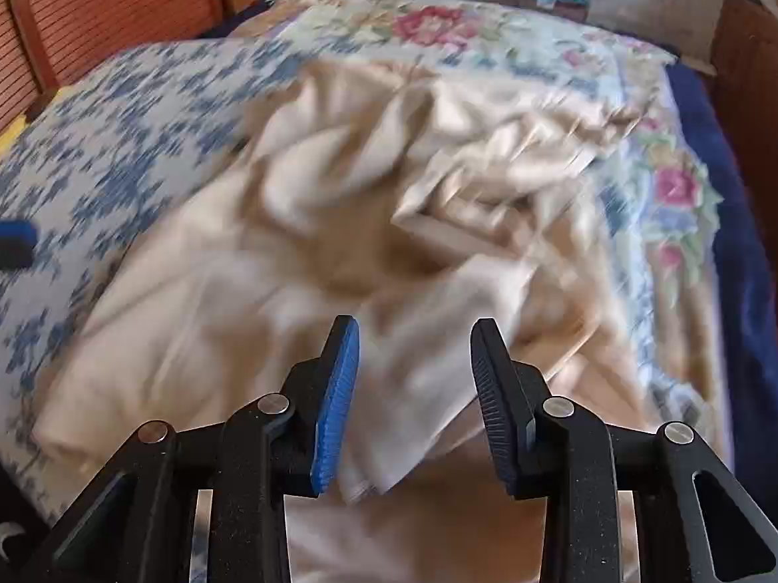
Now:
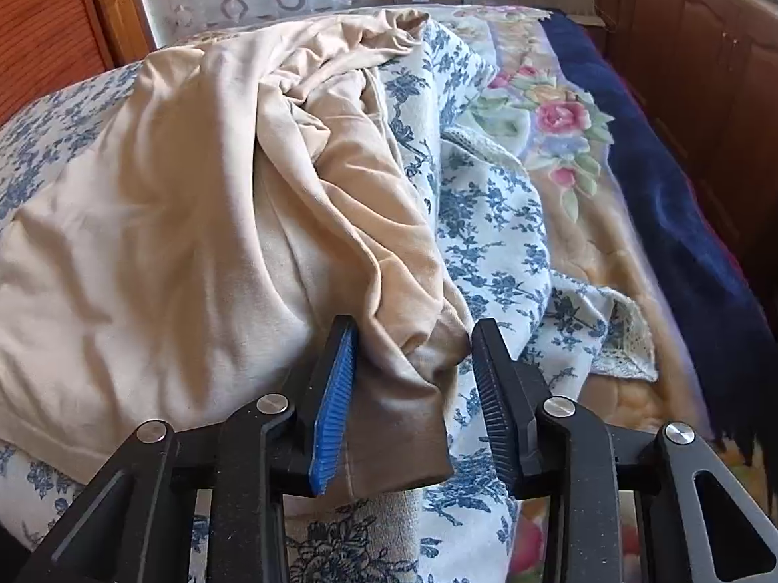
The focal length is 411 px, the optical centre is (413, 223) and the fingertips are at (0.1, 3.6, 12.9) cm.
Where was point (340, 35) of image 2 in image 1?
[554, 119]
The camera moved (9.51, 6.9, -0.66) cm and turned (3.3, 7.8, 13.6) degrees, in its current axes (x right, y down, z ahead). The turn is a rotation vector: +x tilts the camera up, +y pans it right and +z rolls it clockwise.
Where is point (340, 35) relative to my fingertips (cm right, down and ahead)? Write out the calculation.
Same point in image 1: (554, 119)
Lens distortion: too large to triangulate
Estimated depth: about 26.0 cm
Right of the camera: about -5.1 cm
Down from the camera: about -13.0 cm
From the fingertips = (right, down, depth) - fingertips = (-5.1, -13.0, 26.0) - (0.1, 3.6, 12.9) = (-5.2, -16.6, 13.1) cm
Between the fingers? no
